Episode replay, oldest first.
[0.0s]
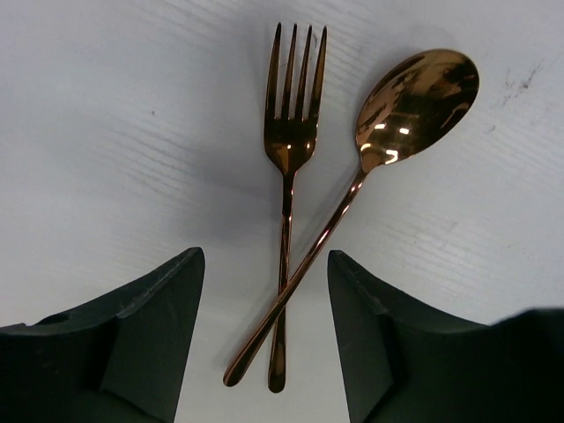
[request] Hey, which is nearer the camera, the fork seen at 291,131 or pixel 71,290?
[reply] The nearer to the camera, of the fork seen at 291,131 and pixel 71,290, is the fork seen at 291,131.
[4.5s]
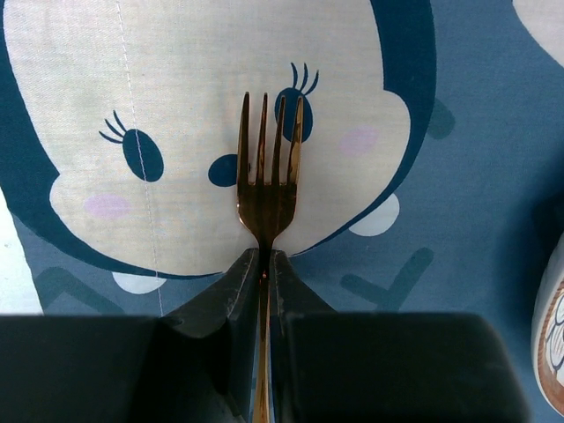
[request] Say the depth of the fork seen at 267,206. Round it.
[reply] The depth at the fork seen at 267,206 is 0.13 meters.
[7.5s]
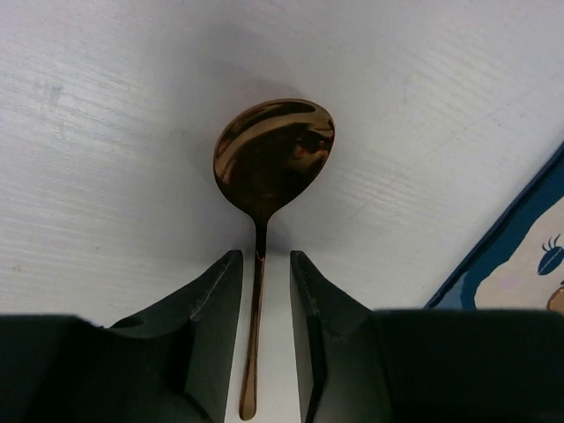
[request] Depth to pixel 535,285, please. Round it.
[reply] Relative to the camera, pixel 535,285 sits at a depth of 0.19 meters.
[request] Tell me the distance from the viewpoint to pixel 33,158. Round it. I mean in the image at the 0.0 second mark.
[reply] The range from the camera to pixel 33,158 is 0.15 meters.
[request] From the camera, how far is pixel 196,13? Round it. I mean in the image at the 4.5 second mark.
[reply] Measured from the camera, pixel 196,13 is 0.10 meters away.
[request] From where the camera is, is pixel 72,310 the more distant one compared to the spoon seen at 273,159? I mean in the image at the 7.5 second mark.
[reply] Yes
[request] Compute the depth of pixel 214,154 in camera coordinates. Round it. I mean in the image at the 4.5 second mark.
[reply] Pixel 214,154 sits 0.12 meters from the camera.
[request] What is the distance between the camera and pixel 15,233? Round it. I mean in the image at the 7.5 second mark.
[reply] Seen from the camera, pixel 15,233 lies at a depth of 0.12 meters.
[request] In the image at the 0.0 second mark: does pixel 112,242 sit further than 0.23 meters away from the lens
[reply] No
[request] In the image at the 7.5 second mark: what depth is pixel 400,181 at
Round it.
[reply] From the lens, pixel 400,181 is about 0.14 meters away.
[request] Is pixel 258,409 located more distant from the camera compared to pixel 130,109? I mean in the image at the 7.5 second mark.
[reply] Yes
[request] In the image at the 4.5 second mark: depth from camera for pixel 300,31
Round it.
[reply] In camera coordinates, pixel 300,31 has a depth of 0.11 meters.
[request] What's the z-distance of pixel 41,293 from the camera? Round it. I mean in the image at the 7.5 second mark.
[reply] The distance between the camera and pixel 41,293 comes out to 0.14 meters.
